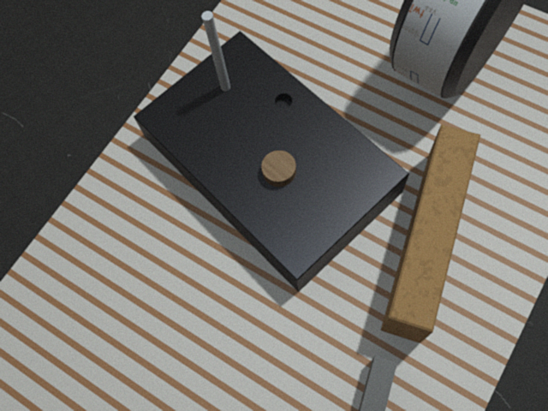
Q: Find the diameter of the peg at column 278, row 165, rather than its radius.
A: 1.5 centimeters
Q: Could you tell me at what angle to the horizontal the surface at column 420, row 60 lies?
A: 86 deg
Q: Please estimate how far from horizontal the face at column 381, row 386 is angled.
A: 0 deg
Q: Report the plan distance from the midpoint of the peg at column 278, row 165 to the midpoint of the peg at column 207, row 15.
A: 5.2 centimeters
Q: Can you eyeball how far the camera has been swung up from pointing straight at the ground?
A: 22 deg
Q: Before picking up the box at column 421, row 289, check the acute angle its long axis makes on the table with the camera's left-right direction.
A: 71 deg
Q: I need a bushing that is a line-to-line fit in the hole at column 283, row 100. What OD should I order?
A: 0.8 centimeters
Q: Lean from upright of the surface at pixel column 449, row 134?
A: 90 deg
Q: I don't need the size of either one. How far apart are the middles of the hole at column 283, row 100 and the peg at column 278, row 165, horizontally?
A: 3.7 centimeters
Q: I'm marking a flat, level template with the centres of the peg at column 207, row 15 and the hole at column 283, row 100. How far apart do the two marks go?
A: 2.9 centimeters
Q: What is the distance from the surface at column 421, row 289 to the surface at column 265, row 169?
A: 8.3 centimeters
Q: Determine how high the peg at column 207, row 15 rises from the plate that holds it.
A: 5.1 centimeters
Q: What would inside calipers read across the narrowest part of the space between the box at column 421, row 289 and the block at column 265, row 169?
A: 0.7 centimeters
